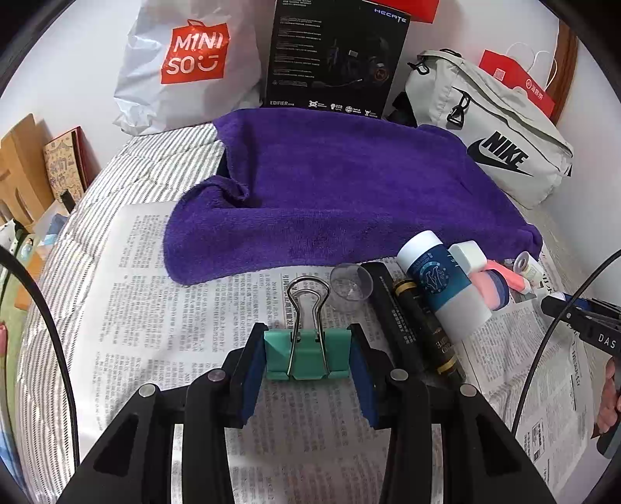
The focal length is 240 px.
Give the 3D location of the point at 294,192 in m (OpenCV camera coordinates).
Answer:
(-0.010, -0.066, 0.198)

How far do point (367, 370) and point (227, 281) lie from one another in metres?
0.10

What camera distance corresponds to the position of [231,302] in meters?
0.14

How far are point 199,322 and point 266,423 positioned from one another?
69 mm

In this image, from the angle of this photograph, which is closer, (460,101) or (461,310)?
(461,310)

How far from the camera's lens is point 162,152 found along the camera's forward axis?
0.24 m

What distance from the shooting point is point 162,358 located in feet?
0.36

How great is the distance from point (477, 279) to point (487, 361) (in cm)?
6.5

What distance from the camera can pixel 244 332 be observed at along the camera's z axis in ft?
0.42

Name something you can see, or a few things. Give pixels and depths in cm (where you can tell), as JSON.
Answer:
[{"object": "Miniso bag", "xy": [186, 66]}, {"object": "newspaper", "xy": [155, 310], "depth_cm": 12.6}, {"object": "clear cup", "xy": [350, 286]}, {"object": "black box", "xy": [334, 58]}, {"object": "purple towel", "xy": [342, 186], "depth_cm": 21.1}, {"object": "green binder clip", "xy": [307, 355], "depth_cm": 10.5}]

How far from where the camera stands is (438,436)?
0.10 metres

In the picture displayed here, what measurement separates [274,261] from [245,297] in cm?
3.0

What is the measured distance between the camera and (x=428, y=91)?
29.0 cm

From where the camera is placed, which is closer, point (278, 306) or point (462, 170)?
point (278, 306)

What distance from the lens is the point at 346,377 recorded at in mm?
108

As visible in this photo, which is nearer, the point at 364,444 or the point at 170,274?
the point at 364,444

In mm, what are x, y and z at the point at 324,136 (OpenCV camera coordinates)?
(23, -168, 267)

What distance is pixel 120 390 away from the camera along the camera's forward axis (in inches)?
3.61
